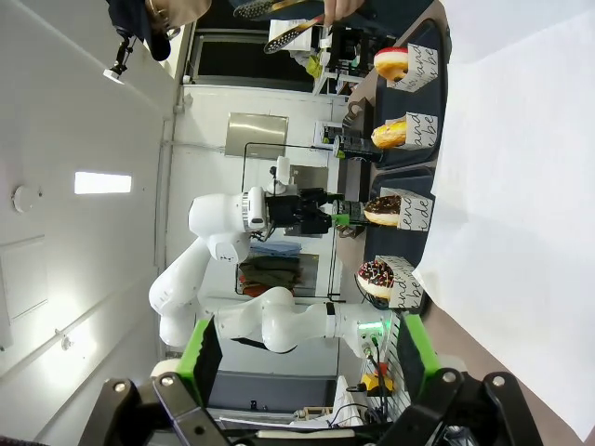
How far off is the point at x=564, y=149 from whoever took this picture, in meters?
0.208 meters
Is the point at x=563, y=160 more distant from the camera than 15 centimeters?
yes
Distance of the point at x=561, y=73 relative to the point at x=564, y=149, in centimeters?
6.6 centimeters
